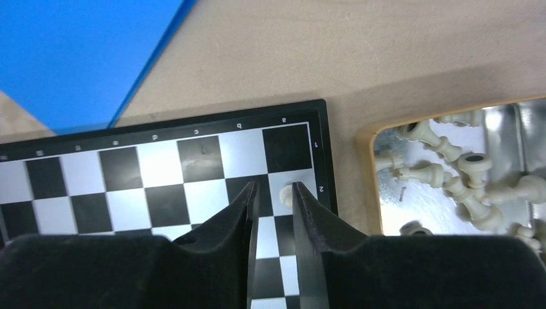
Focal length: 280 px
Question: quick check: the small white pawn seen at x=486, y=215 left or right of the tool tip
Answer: right

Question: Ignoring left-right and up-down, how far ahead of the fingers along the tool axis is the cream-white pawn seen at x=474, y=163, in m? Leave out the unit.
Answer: 0.031

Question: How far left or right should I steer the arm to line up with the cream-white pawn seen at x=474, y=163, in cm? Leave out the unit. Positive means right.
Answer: 13.2

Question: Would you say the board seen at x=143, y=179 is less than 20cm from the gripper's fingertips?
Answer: yes

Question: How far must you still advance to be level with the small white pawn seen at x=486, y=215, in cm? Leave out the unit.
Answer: 0.6

